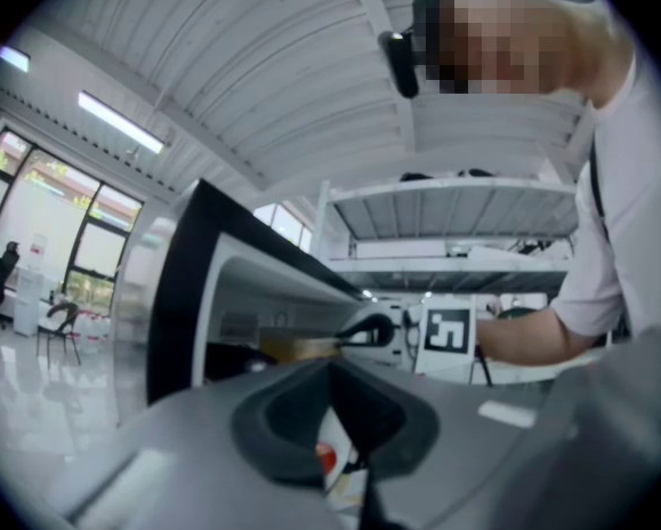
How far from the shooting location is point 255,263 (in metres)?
0.112

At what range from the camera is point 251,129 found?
1.479 m

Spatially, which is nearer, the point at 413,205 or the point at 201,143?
the point at 413,205

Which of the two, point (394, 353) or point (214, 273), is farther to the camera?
point (394, 353)

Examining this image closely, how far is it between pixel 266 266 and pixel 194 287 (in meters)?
0.054

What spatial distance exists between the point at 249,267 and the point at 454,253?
6.670 meters

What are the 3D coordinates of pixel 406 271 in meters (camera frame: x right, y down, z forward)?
(0.320, 0.025, 0.687)

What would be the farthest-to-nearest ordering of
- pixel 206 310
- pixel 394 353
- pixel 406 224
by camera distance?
pixel 406 224 → pixel 394 353 → pixel 206 310

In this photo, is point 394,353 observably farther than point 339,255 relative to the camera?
No

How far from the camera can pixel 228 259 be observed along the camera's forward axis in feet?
0.326

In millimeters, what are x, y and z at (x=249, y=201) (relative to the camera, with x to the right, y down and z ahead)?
(-1217, -967, 2380)

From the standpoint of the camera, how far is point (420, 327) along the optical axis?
0.618 ft

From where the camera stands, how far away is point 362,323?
254 mm

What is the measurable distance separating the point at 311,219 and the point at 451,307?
6852mm

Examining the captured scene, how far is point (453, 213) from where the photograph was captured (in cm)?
92.8

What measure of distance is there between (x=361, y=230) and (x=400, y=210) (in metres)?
0.374

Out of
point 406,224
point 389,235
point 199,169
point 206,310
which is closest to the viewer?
point 206,310

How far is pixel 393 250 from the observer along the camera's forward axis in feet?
18.915

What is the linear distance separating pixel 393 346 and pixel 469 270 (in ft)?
1.957

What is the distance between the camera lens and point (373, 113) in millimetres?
1268

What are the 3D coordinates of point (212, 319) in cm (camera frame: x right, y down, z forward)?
(-20.6, 9.4, 25.8)

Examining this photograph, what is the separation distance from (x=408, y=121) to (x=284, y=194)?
5.450ft

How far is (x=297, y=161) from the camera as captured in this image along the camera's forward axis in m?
1.924
